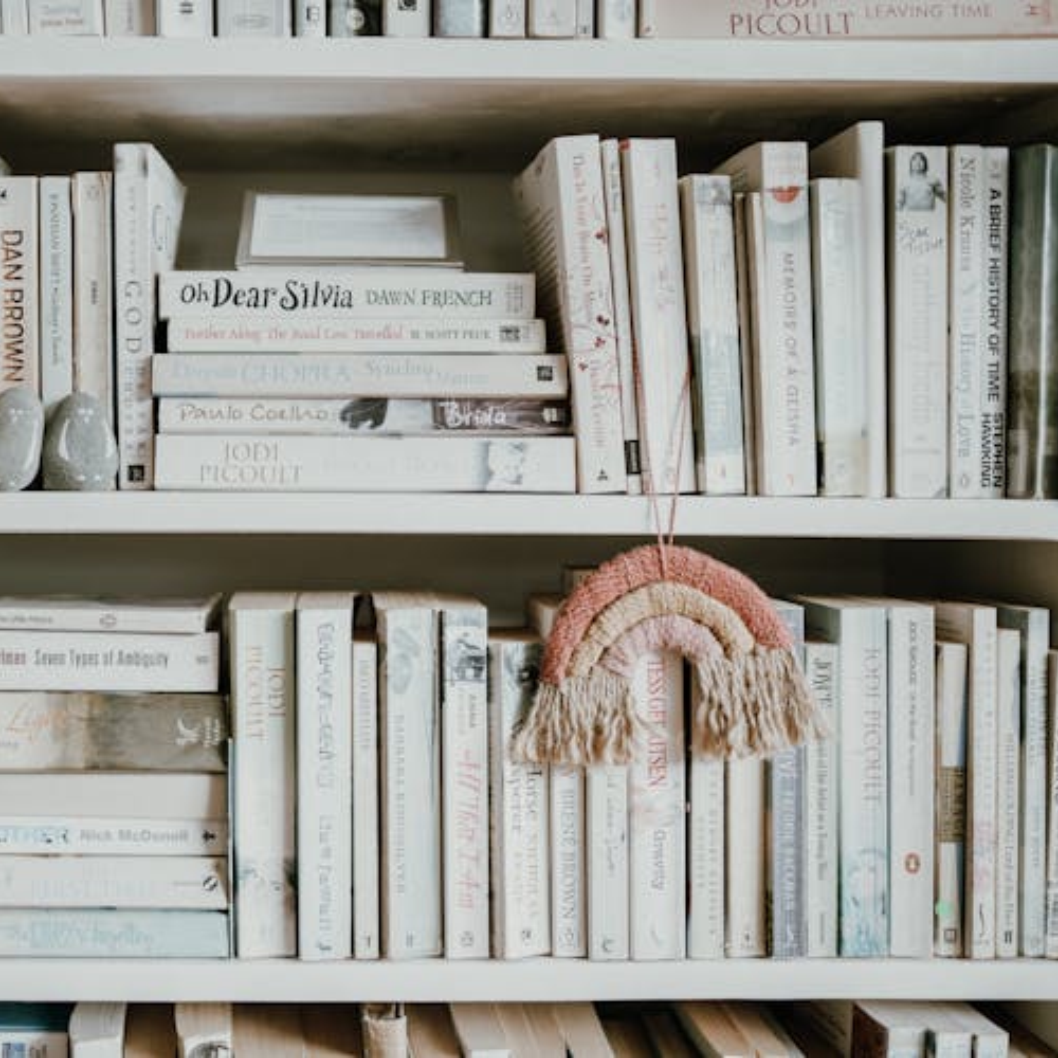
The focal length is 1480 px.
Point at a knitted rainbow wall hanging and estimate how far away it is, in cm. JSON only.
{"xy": [671, 623], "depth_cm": 70.3}
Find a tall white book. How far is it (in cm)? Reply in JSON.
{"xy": [868, 176], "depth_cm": 70.2}
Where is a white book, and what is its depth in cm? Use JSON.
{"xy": [369, 464], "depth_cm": 70.9}
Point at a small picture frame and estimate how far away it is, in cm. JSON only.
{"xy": [348, 231], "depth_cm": 75.2}
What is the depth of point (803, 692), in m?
0.70
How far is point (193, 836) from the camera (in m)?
0.72
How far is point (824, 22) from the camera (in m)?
0.70
